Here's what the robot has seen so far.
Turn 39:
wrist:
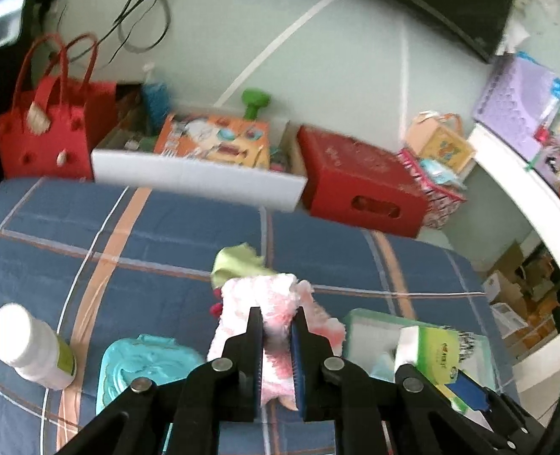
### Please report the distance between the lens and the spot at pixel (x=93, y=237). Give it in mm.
289 mm

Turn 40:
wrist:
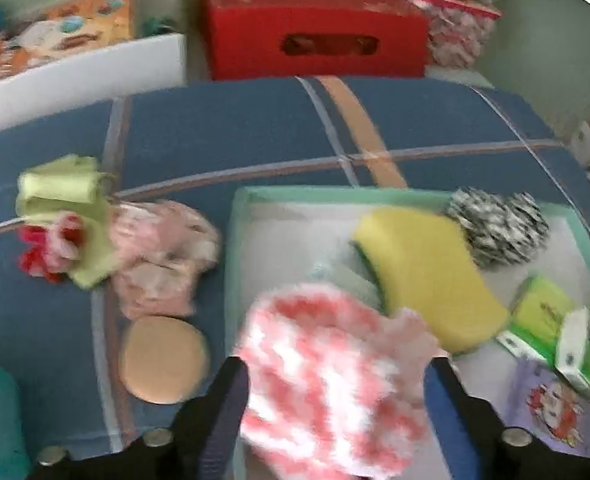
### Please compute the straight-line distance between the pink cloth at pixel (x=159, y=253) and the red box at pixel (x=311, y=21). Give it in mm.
398 mm

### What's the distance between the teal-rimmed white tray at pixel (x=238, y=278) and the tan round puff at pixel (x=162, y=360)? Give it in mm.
66 mm

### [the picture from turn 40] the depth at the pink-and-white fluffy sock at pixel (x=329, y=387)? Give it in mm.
146 mm

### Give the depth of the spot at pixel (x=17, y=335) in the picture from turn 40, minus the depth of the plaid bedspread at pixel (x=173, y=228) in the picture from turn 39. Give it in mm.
-151 mm

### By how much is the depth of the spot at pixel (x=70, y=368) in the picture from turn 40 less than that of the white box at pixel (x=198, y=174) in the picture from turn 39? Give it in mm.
237 mm

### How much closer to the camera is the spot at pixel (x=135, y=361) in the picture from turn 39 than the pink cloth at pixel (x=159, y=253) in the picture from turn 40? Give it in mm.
62 mm

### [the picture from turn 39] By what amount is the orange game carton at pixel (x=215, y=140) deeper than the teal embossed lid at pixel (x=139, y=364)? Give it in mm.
362 mm

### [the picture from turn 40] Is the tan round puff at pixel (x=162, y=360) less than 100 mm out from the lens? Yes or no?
No

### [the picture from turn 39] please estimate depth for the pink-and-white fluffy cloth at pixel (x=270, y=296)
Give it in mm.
105 mm

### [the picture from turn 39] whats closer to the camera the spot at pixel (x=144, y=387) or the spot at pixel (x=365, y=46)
The spot at pixel (x=144, y=387)

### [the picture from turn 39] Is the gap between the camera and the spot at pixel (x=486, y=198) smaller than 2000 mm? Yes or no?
Yes

